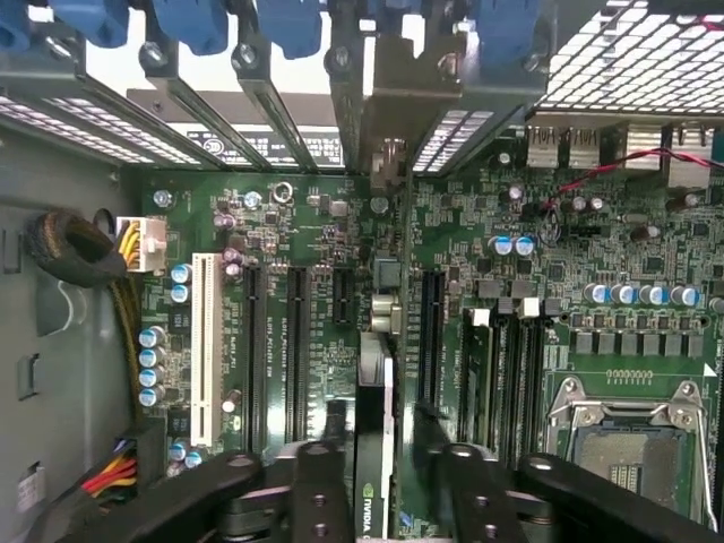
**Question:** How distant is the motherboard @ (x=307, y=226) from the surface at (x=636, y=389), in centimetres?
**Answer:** 17.3 centimetres

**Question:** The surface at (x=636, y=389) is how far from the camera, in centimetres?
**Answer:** 20.8 centimetres

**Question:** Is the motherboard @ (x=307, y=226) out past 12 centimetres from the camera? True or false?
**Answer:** true

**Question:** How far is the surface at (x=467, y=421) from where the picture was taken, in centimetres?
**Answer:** 20.9 centimetres

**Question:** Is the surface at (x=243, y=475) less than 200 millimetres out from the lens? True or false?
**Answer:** true

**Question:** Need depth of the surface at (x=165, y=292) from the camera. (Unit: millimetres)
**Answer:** 206 millimetres

